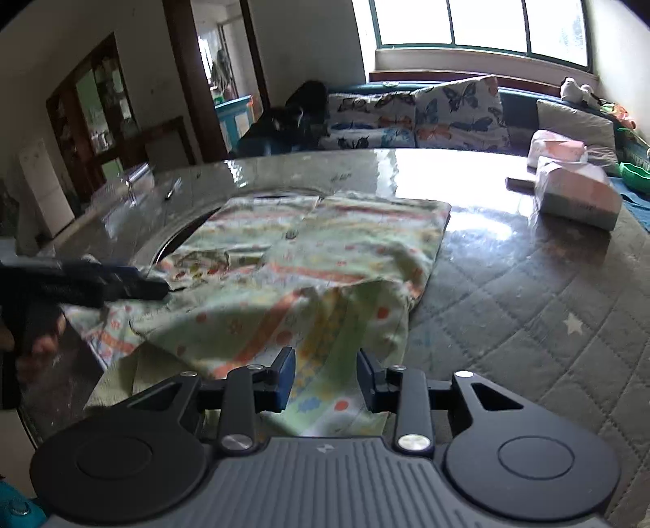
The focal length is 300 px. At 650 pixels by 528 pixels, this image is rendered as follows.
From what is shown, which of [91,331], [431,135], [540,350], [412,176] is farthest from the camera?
[431,135]

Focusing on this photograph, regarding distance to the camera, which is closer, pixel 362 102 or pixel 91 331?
pixel 91 331

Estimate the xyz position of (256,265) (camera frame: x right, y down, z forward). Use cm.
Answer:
(-7.3, -1.6, 31.4)

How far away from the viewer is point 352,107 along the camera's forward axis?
66.73 inches

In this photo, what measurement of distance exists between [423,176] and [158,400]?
458mm

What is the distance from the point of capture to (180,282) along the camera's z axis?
31.0 centimetres

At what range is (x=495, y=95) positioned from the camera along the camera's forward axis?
52.70 inches

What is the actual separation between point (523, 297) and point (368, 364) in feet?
0.610

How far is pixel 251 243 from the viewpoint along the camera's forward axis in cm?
35.5

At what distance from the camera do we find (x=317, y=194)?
1.422 feet

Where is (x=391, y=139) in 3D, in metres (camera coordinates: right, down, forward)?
(0.382, -0.818, 1.584)

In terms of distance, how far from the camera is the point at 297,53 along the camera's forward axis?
172.1cm

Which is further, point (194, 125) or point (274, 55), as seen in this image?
point (194, 125)

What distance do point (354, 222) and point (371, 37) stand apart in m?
2.467

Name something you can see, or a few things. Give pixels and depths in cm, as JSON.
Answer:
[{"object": "light green shirt", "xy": [309, 252], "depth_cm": 31.1}, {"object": "quilted grey cover", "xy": [528, 304], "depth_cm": 21.1}]

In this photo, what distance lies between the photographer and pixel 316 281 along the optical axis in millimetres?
268

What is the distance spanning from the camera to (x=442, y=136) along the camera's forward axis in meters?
1.533

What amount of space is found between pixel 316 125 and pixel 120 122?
7.868ft
